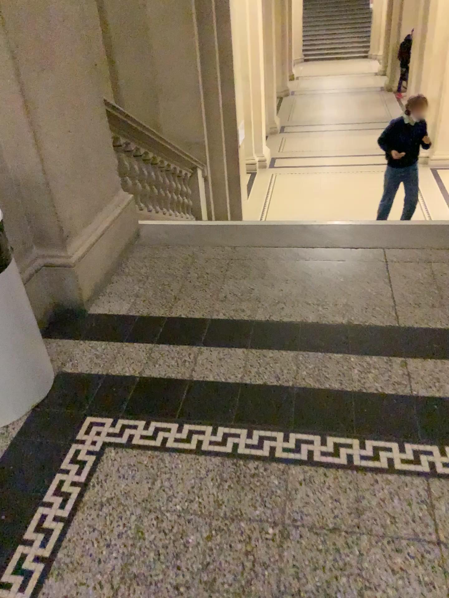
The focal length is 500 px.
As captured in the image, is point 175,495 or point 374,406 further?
point 374,406

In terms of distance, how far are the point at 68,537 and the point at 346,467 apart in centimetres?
83

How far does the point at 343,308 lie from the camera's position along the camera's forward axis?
2.20m

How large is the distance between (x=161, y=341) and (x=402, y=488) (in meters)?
1.08

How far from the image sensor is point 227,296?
2.36 meters

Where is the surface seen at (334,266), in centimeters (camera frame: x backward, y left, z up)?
(-253, -56, 13)

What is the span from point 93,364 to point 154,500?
712 mm

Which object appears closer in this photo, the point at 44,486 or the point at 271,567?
the point at 271,567

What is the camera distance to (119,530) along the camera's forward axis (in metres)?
1.39

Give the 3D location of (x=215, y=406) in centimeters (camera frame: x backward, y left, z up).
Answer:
(-177, 3, -41)

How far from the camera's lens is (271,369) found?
190 cm

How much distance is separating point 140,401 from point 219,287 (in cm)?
80

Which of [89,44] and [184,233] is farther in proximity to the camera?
[184,233]

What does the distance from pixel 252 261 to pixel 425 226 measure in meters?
1.02

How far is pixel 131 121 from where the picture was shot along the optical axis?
3.79m

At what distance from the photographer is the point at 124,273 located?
8.61ft

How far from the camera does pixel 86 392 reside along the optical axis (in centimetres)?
188

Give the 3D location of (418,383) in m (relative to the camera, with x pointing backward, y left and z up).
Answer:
(-1.78, -0.70, -0.33)

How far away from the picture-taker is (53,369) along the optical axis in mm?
2008

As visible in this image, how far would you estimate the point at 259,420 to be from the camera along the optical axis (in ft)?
5.55

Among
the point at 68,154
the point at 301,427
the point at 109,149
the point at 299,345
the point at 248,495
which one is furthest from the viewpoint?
the point at 109,149

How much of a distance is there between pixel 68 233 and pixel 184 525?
1386 millimetres

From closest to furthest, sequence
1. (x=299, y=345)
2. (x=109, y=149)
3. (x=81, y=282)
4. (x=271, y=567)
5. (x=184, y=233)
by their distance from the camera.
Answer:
(x=271, y=567)
(x=299, y=345)
(x=81, y=282)
(x=109, y=149)
(x=184, y=233)
